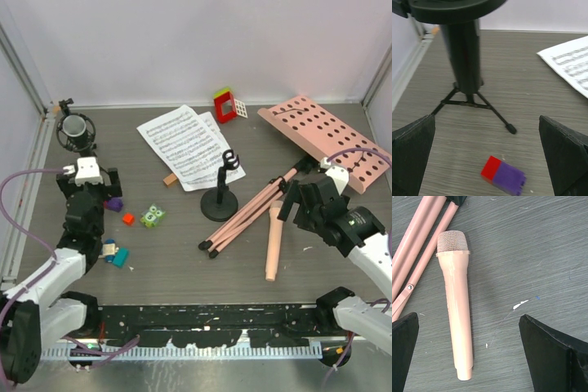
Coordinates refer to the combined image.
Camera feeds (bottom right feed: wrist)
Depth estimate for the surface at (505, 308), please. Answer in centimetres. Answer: Around 29 centimetres.
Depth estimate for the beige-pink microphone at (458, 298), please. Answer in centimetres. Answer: Around 26 centimetres.
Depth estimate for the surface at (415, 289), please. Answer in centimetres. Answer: Around 29 centimetres.
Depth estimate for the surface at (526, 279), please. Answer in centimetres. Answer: Around 28 centimetres.
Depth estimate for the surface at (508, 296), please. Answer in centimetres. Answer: Around 29 centimetres.
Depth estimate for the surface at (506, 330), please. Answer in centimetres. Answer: Around 29 centimetres.
